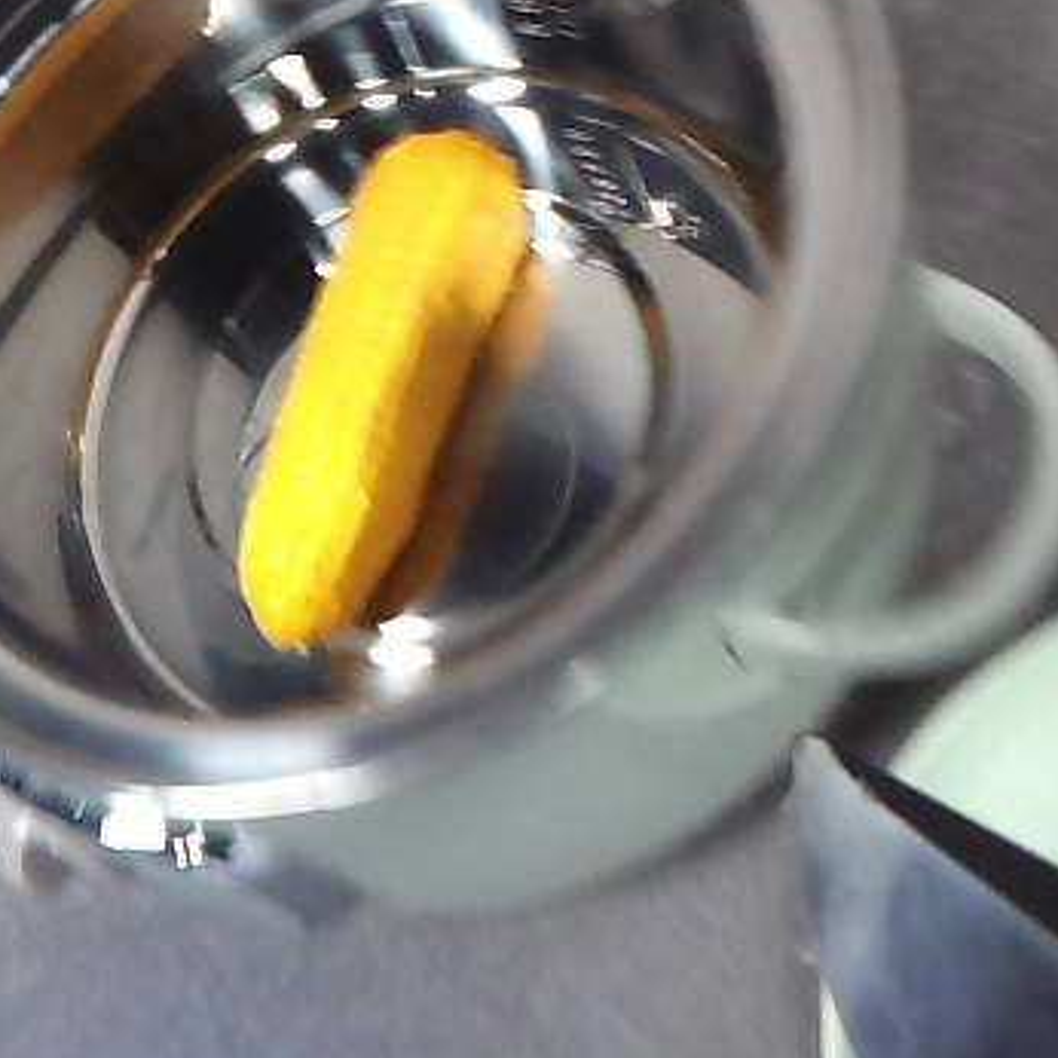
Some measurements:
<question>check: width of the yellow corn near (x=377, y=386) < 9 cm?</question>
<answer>yes</answer>
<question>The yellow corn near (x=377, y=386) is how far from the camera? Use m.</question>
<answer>The depth is 0.311 m.</answer>
